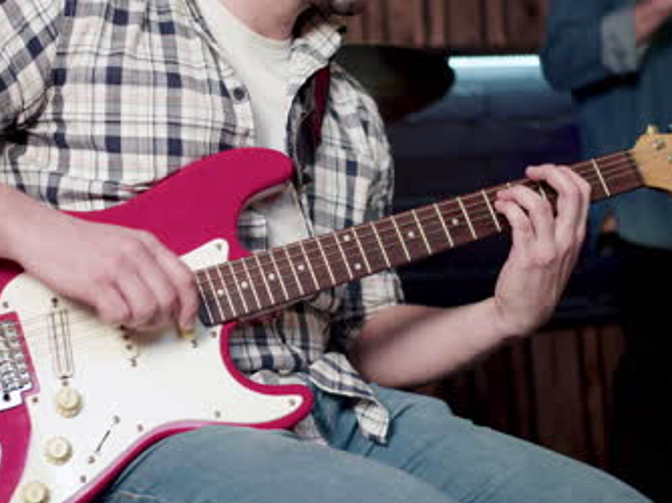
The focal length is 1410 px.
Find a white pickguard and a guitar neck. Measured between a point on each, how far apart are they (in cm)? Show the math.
White pickguard: pixel (119, 389), depth ≈ 126.3 cm
Guitar neck: pixel (379, 244), depth ≈ 140.0 cm
Difference in the image plane ≈ 27.3 cm
Depth difference = 140.0 - 126.3 = 13.7 cm
Distance = √(difference in the image plane² + depth difference²) = √(27.3² + 13.7²) = 30.5 cm
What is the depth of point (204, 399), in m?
1.274
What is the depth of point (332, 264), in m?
1.370
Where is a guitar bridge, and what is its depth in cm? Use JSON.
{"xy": [3, 365], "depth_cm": 124.8}
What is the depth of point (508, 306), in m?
1.484
